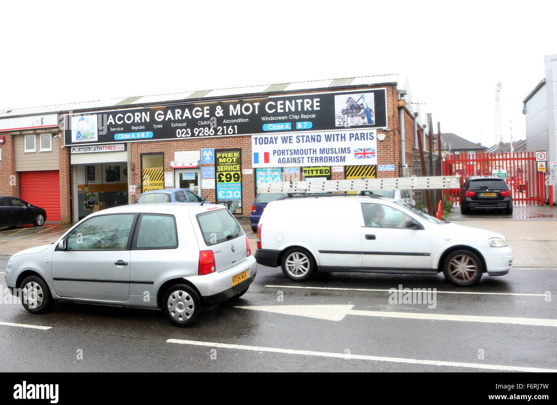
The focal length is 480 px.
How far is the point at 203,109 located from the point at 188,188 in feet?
11.4

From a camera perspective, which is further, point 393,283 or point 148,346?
point 393,283

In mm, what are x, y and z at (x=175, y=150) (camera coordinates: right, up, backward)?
(-4495, 2288, -21112)

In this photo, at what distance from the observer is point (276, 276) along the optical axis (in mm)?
9269

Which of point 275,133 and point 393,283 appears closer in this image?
point 393,283

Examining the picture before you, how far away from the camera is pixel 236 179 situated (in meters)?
20.4

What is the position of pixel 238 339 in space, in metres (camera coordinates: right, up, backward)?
(-0.46, -1.57, -5.56)

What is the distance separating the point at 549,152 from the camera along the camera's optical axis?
21683mm

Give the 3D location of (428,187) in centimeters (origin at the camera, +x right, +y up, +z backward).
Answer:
(263, 27, -845)

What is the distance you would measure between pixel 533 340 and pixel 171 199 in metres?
13.3

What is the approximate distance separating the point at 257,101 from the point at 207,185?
4.18 metres

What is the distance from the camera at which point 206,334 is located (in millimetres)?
5778

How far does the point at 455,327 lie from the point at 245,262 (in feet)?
9.56

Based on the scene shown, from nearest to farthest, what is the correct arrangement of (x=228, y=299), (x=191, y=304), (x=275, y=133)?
(x=191, y=304) → (x=228, y=299) → (x=275, y=133)

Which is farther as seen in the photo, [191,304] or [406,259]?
[406,259]

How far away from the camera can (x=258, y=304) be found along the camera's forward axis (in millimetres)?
7138

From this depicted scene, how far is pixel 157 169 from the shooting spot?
21.5 m

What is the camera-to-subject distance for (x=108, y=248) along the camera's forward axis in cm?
639

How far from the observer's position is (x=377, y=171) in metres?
18.5

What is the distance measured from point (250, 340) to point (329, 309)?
1580mm

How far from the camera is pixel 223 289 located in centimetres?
613

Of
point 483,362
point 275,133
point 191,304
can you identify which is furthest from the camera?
point 275,133
